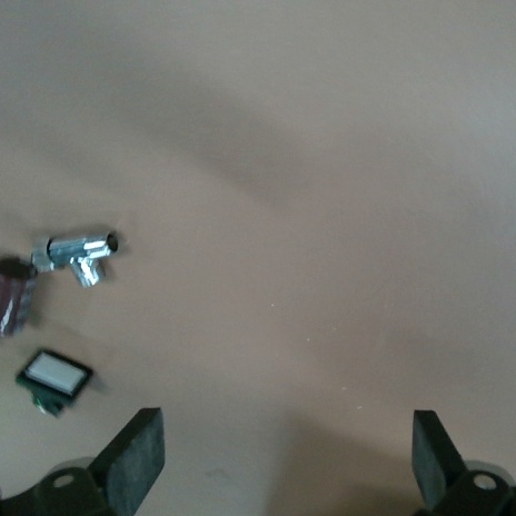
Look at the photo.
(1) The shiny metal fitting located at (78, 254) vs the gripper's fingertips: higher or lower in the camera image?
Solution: The shiny metal fitting located at (78, 254) is higher in the camera image.
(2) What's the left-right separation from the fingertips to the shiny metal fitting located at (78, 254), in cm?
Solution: Roughly 16 cm to the left.
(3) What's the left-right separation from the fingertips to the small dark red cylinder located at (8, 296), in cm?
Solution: Roughly 22 cm to the left.
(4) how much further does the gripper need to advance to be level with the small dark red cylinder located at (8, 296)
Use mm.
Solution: 163 mm along the approach axis.
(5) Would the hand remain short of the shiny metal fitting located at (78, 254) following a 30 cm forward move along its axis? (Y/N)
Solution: N
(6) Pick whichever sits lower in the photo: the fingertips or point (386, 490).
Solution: Point (386, 490) is lower in the photo.
